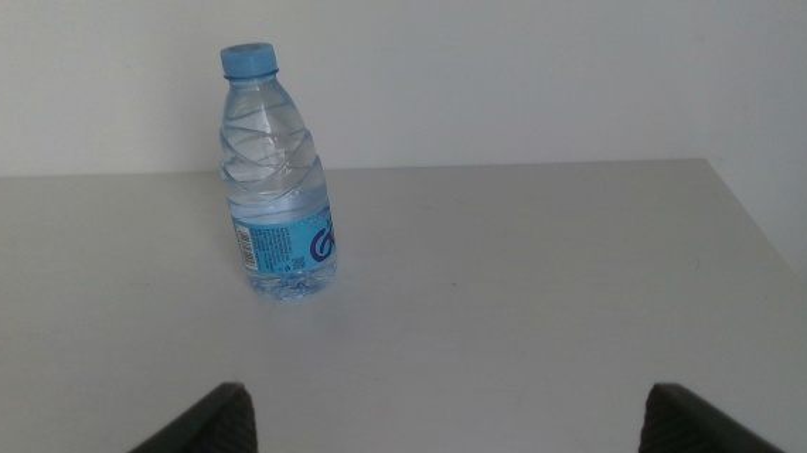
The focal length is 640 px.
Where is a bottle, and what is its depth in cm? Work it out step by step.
Location: (272, 176)
Edges: (241, 46), (302, 296)
Apparent span = √((302 - 241)² + (296 - 46)²) = 257 px
Actual span ≈ 16.6 cm
Depth = focal length × actual span / apparent span = 640 × 16.6 / 257 = 41.3 cm
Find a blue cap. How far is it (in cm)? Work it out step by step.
Location: (248, 58)
Edges: (223, 64), (275, 57)
Apparent span = √((275 - 223)² + (64 - 57)²) = 52 px
Actual span ≈ 3.0 cm
Depth = focal length × actual span / apparent span = 640 × 3.0 / 52 = 36.9 cm
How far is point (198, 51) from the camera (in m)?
0.60
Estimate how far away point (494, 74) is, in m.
0.59
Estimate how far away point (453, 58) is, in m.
0.59
